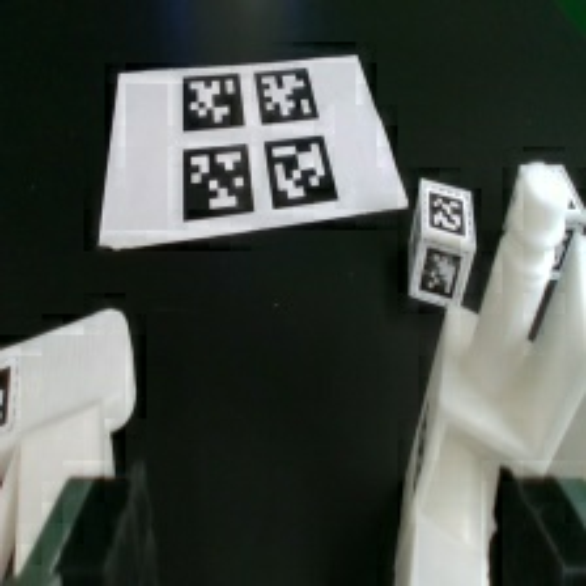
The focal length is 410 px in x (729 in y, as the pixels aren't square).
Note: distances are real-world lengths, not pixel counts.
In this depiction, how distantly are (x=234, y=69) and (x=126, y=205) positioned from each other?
12.8 centimetres

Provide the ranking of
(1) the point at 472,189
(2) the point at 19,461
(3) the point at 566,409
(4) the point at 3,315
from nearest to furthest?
(3) the point at 566,409 < (2) the point at 19,461 < (4) the point at 3,315 < (1) the point at 472,189

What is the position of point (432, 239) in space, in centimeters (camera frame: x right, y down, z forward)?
(7.8, -1.6, 23.9)

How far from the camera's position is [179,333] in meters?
0.235

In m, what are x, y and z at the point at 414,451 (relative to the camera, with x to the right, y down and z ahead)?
(0.050, 0.039, 0.178)

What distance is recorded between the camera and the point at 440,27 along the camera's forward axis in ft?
1.380

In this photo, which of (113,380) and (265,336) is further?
(265,336)

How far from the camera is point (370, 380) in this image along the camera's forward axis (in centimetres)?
22.8

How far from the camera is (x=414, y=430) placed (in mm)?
216

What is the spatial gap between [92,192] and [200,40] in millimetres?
143

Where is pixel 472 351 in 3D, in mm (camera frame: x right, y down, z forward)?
(59, 12, 141)

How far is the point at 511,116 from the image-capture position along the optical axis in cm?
35.5

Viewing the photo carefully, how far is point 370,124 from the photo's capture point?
1.106 ft

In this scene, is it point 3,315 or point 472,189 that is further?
point 472,189

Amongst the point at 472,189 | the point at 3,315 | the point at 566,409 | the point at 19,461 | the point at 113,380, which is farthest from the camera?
the point at 472,189

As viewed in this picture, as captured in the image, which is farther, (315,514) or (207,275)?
(207,275)

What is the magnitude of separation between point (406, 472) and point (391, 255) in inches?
3.85

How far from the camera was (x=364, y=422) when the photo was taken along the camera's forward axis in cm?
21.7

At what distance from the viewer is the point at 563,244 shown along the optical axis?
26.1 centimetres

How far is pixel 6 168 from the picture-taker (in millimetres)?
289

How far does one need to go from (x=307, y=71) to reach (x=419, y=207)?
0.157 m

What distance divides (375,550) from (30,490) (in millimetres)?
143

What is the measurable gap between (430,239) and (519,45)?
0.254 m
